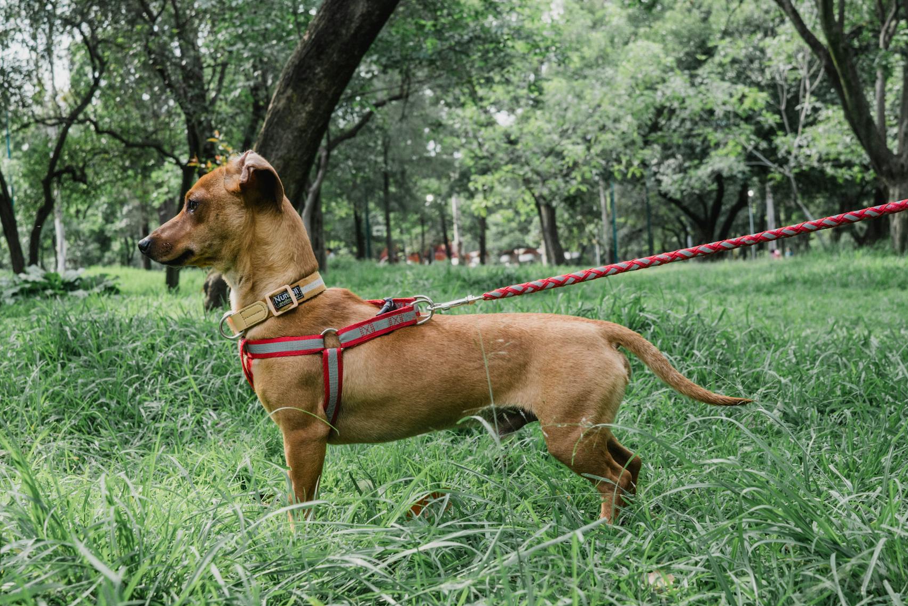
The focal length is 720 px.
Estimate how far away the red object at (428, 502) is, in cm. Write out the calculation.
Opposite edges: (406, 513), (450, 503)
True size ≈ 18.5 cm
Size in the image = sqrt((450 - 406)^2 + (513 - 503)^2) = 45 px
Depth = focal length * true size / size in the image = 720 * 18.5 / 45 = 296.0 cm
